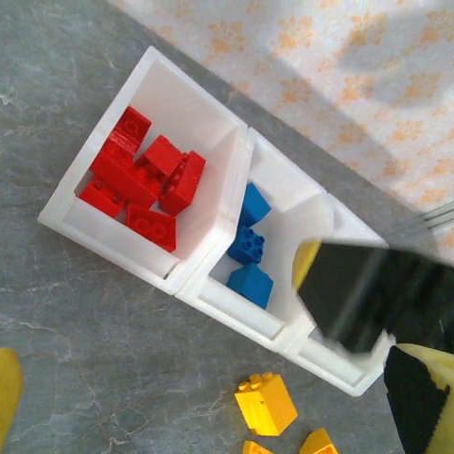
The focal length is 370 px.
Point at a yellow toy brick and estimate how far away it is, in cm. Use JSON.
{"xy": [264, 401], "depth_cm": 31.0}
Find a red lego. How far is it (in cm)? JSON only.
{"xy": [155, 226], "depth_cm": 32.4}
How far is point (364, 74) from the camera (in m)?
0.555
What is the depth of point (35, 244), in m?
0.280
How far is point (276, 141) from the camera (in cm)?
55.7
